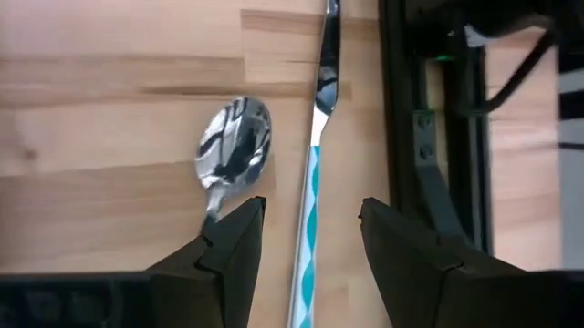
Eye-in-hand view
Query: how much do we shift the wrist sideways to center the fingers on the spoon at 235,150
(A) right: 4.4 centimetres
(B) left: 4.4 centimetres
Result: (B) left: 4.4 centimetres
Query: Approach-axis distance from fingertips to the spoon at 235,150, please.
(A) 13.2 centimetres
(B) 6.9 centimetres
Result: (B) 6.9 centimetres
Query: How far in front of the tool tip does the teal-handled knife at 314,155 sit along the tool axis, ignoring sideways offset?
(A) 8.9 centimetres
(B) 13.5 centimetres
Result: (A) 8.9 centimetres
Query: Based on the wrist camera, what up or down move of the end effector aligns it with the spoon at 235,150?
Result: Up: 0.3 centimetres
